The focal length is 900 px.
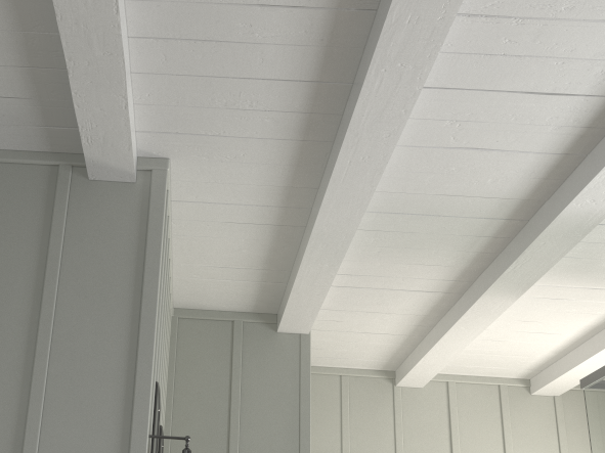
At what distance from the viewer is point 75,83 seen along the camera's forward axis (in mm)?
2590

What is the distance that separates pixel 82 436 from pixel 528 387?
12.6 ft

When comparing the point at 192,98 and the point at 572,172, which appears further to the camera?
the point at 572,172

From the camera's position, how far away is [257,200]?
3572 mm

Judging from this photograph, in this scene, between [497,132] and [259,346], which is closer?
[497,132]

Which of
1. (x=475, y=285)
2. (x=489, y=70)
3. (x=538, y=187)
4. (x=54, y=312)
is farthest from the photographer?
(x=475, y=285)

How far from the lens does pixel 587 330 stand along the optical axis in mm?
5067

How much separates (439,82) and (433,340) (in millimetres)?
2521

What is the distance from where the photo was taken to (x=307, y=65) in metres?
2.69

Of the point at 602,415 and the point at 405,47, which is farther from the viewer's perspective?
the point at 602,415

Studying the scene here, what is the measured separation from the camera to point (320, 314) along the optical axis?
4899 millimetres

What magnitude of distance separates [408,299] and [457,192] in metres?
1.24

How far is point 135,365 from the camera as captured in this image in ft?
9.64

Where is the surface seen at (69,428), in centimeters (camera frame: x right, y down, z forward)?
(-74, 65, 283)

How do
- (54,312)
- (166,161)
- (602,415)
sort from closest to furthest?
(54,312) < (166,161) < (602,415)

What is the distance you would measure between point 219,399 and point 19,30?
105 inches

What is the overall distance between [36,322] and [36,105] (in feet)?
2.38

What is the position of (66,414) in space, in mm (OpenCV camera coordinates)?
(-758, 607, 2847)

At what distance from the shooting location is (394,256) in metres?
4.10

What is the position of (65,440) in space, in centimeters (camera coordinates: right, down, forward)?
(-75, 68, 282)

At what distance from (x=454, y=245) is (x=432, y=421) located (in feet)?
7.22

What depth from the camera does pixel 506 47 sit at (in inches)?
103

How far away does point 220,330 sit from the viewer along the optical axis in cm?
485
